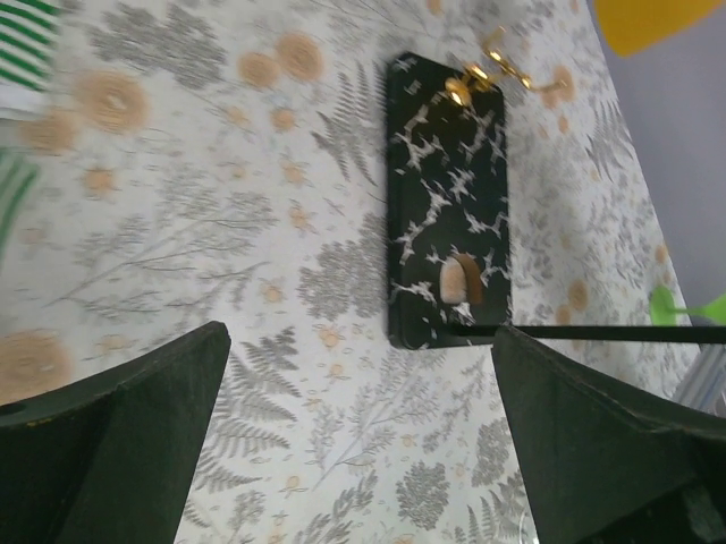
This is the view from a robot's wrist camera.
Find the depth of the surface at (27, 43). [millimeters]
247 mm
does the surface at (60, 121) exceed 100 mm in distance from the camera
Yes
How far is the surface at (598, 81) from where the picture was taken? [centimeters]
59.3 cm
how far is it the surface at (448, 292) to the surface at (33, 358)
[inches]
11.9 in
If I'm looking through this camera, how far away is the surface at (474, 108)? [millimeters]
428 mm
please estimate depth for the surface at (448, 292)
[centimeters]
39.4 cm
